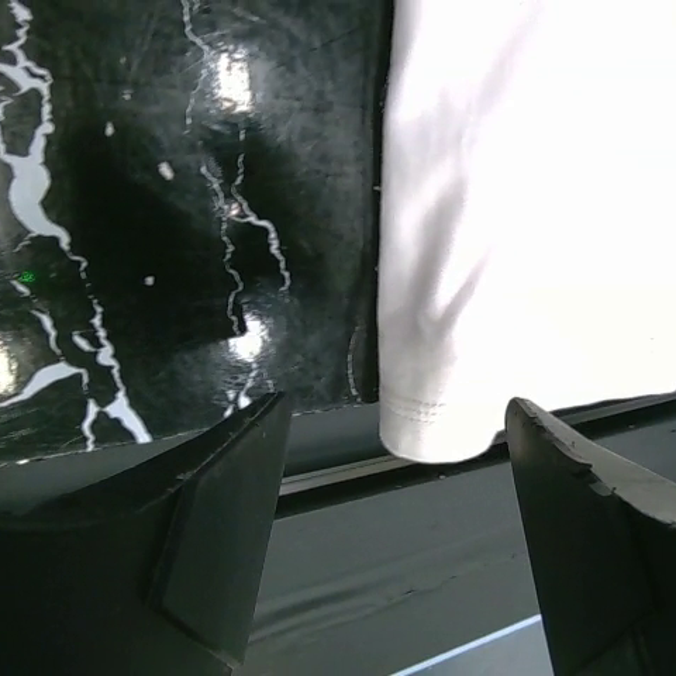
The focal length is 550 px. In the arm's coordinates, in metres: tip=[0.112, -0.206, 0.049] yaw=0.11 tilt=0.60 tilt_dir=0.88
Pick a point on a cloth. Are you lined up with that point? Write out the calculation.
Cloth: pixel (603, 162)
Going straight down, the gripper lands at: (340, 347)
Gap right in the image ≈ 0.100 m
Gap up in the image ≈ 0.055 m
Image right, in the arm's axes = (cos(yaw), sin(yaw)) = (cos(0.11), sin(0.11)) = (0.994, 0.110)
Image up, in the arm's axes = (-sin(yaw), cos(yaw)) = (-0.110, 0.994)
Move = gap right · image right + gap up · image up = 0.100 · (0.994, 0.110) + 0.055 · (-0.110, 0.994) = (0.093, 0.066) m
Goal = tip + move = (0.112, -0.206) + (0.093, 0.066) = (0.205, -0.140) m
Length of the move = √(0.093² + 0.066²) = 0.114 m
Lined up (within 0.02 m)? 0.114 ≥ 0.02, so no
